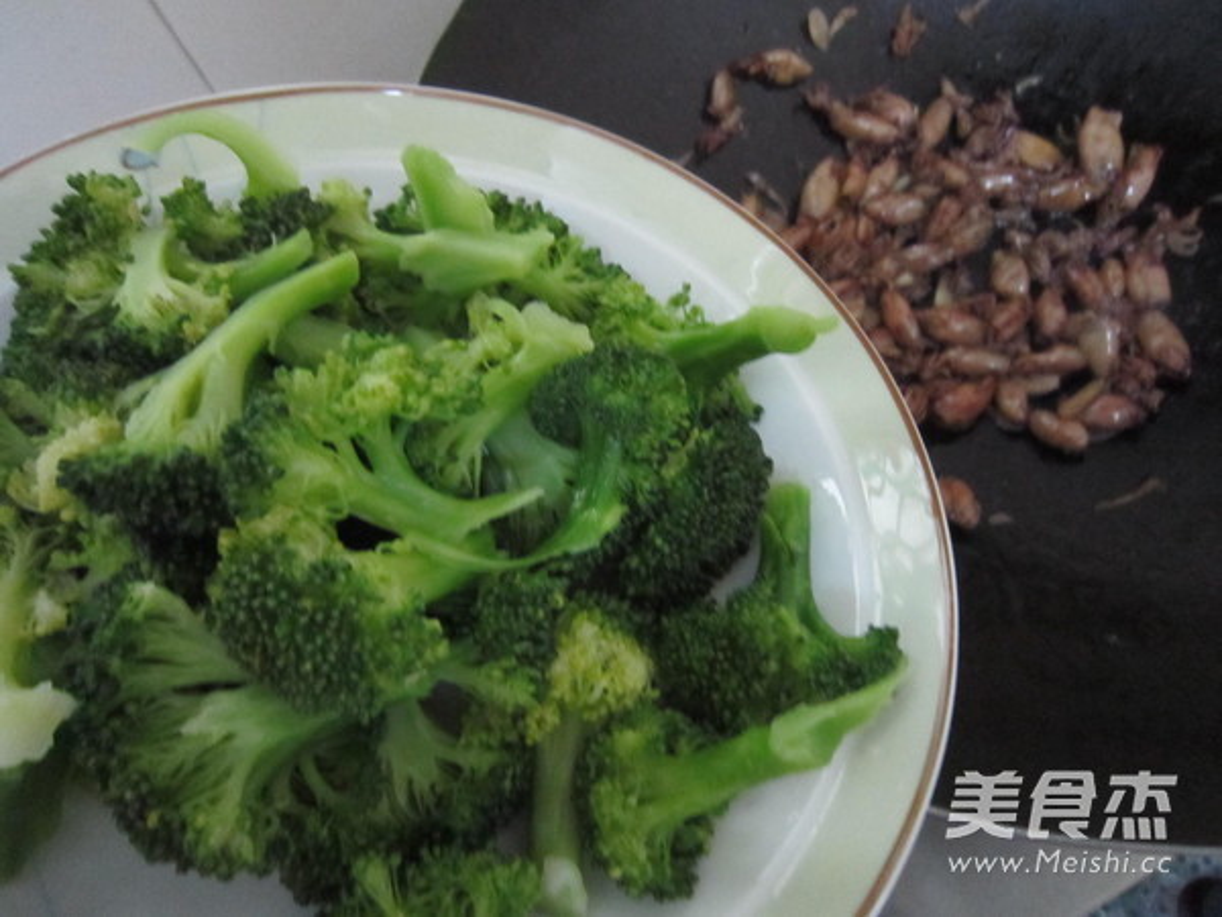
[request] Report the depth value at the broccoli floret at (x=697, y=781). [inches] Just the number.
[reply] 11
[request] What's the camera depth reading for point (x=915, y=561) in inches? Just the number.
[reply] 13
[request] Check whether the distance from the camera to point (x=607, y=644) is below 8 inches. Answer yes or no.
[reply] no
